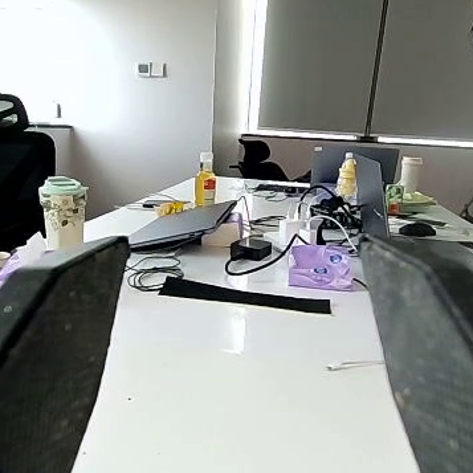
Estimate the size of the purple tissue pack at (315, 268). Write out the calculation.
Real size ≈ 10.9 cm
Endpoints: (290, 268), (350, 268)
Size in pixels = 350 − 290 = 60 px
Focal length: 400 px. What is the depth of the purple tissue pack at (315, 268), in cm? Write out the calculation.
Depth = focal length × real size / size in pixels = 400 × 10.9 / 60 = 72.7 cm
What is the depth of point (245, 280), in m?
0.757
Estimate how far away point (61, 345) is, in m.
0.073
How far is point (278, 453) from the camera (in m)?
0.364
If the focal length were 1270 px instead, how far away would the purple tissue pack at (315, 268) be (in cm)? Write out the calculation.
Depth = focal length × real size / size in pixels = 1270 × 10.9 / 60 = 230.7 cm
